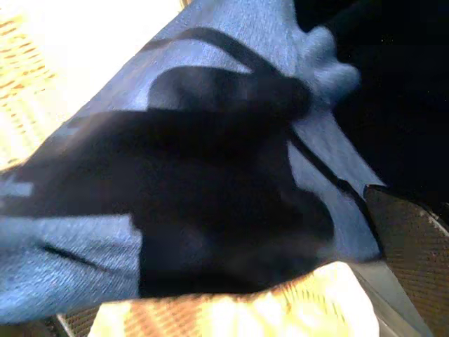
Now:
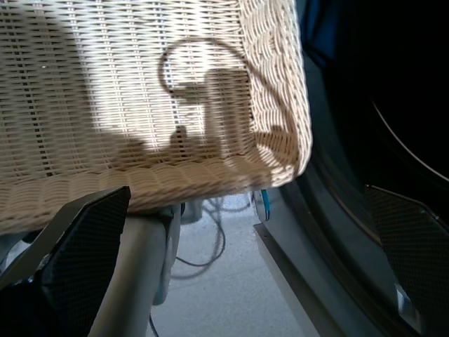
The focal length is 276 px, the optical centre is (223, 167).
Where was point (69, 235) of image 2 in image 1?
on the gripper
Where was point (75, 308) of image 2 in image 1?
on the gripper
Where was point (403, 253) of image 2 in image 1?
on the gripper
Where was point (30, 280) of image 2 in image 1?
on the gripper
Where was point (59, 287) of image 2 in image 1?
on the gripper
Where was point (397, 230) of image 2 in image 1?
on the gripper
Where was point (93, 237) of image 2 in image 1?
on the gripper
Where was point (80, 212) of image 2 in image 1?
on the gripper
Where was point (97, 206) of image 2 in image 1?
on the gripper
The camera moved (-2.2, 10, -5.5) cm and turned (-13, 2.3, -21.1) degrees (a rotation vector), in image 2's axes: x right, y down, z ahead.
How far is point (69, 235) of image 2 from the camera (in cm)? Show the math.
Match in image 1: it moves with the camera, so can't triangulate
Depth ≈ 6.8 cm
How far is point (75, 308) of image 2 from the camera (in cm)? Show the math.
Match in image 1: it moves with the camera, so can't triangulate
Depth ≈ 6.9 cm
